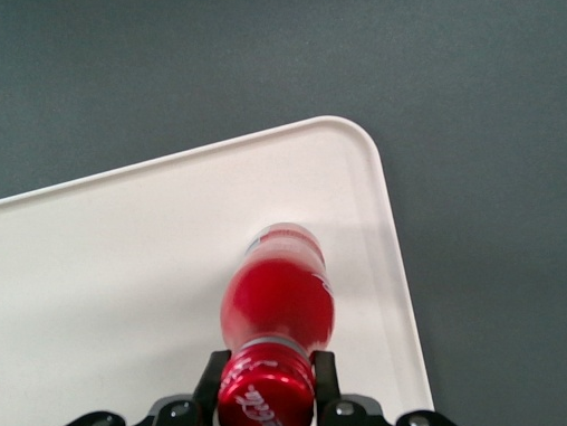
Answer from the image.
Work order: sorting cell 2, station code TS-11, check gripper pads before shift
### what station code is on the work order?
TS-11

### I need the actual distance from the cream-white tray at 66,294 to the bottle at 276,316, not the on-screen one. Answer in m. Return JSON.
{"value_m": 0.217}

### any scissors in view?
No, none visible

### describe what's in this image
A black gripper holds a shiny red bottle over a cream-white tray that sits on a dark grey surface.

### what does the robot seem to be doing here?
Picking up or placing a bottle

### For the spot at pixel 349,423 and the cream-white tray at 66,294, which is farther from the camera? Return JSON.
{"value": "cream-white tray at 66,294"}

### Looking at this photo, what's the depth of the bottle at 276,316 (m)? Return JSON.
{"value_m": 0.153}

